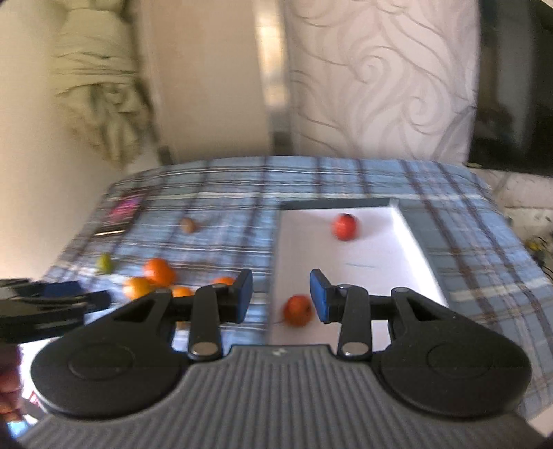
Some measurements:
Looking at this photo, what's the depth of the surface at (125, 333)? Tell me briefly.
It's about 5.5 cm away.
Which is farther out, the white box at pixel (368, 253) or the surface at (325, 153)? Tell me briefly.
Farther: the surface at (325, 153)
How far is the surface at (232, 204) from where the picture was taken? Tell me briefly.
I'd say 44.0 cm.
